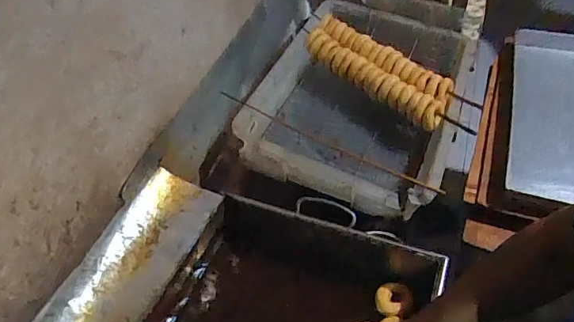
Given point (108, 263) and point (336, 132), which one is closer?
point (108, 263)

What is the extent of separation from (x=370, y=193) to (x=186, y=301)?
0.426 metres

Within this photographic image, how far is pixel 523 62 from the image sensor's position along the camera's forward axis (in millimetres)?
1237

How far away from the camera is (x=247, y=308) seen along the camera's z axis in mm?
886

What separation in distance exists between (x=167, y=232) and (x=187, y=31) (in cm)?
40.2

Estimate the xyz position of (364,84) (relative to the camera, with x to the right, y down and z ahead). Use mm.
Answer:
(197, -194, 1136)

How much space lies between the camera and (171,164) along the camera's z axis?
3.181ft

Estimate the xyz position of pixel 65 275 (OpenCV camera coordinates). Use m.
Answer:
(-0.365, 0.189, 0.750)

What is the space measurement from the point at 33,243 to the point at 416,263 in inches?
25.54

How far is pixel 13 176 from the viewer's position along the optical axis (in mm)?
629

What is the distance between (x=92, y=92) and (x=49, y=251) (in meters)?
0.255

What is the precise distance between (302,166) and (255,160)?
13.3 cm

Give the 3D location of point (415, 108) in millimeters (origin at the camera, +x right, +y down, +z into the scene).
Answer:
(307, -125, 1066)

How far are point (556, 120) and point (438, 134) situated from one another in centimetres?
32.6

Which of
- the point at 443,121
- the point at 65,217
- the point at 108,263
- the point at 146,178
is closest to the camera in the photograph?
the point at 65,217

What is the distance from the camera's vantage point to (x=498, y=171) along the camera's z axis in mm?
1028

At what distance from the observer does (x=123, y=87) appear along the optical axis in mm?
799

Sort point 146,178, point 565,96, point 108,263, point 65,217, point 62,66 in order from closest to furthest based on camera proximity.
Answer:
point 62,66
point 65,217
point 108,263
point 146,178
point 565,96

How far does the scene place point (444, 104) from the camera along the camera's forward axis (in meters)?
1.066

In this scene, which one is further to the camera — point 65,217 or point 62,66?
point 65,217

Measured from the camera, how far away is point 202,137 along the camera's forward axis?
103.2 cm

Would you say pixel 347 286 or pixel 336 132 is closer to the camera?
pixel 347 286

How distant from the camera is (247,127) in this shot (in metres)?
1.061
